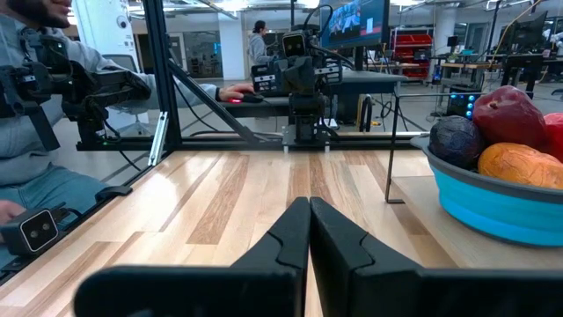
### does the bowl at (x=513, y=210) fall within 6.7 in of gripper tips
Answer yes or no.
No

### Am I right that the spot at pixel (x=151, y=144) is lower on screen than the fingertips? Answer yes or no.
No.

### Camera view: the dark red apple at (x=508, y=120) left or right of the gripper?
Right!

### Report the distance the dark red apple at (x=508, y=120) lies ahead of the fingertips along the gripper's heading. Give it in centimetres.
Estimated 20.3 cm.

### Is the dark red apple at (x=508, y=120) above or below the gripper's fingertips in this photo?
In the photo, the dark red apple at (x=508, y=120) is above the gripper's fingertips.

